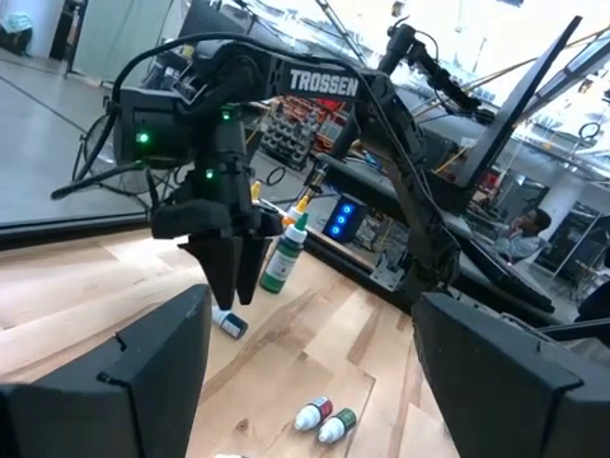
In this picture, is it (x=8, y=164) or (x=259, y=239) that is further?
(x=8, y=164)

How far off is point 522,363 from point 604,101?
16.186ft

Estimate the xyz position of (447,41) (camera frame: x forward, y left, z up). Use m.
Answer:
(4.369, -1.474, 1.945)

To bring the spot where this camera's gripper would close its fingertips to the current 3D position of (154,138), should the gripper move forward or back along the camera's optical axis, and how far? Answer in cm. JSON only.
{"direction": "forward", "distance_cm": 26.8}

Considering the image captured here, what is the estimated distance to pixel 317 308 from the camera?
62.6 centimetres

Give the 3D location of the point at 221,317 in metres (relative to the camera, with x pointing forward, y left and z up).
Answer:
(0.442, 0.091, -0.096)

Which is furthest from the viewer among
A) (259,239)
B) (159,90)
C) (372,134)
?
(372,134)

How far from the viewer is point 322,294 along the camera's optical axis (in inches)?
26.99

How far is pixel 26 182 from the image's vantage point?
2.399 meters

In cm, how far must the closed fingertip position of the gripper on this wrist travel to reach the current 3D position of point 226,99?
32.2

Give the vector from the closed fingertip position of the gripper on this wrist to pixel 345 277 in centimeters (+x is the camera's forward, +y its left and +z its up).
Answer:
(72.4, -7.5, -7.8)

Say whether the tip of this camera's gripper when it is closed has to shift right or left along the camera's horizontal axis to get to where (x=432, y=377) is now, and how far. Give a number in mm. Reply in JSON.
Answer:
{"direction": "right", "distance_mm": 26}

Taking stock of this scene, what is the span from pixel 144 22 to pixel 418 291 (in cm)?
468.6

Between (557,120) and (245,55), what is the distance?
15.111 feet

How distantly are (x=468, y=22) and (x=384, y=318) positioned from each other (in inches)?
174.60

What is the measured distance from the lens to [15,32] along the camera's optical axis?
4.169 metres

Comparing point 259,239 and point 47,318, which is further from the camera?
point 259,239

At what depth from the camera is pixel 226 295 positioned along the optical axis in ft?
1.314

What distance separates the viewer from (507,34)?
422.3cm

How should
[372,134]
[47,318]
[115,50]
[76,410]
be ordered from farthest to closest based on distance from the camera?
[115,50]
[372,134]
[47,318]
[76,410]

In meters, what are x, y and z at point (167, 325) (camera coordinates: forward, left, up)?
(0.076, 0.026, -0.018)

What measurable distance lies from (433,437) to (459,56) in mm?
4675

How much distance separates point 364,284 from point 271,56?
546 mm

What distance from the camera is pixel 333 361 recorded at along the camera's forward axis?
1.648 feet

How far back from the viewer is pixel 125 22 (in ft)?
14.283

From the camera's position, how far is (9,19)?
4.085 m

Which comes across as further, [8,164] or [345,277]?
[8,164]
